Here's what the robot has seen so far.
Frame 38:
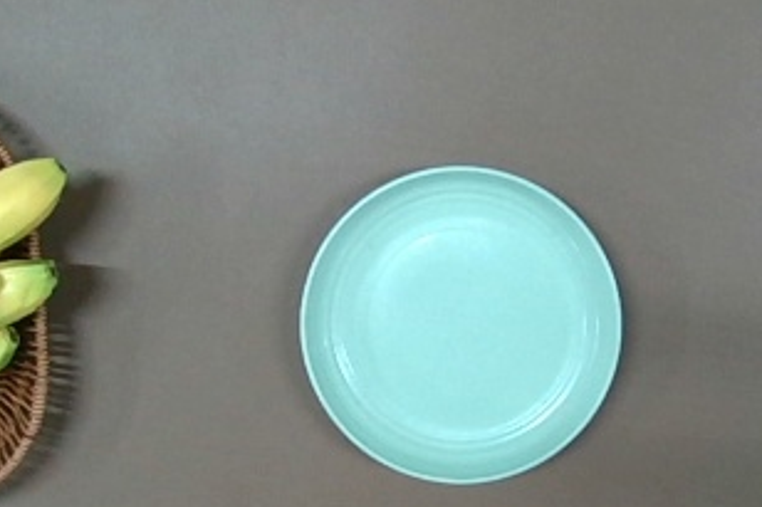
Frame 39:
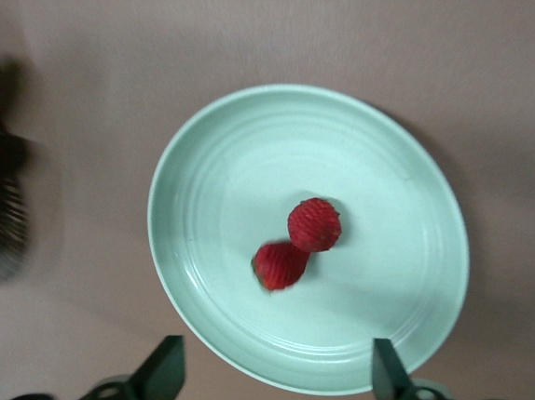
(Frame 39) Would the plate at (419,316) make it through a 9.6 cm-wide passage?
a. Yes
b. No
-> b.
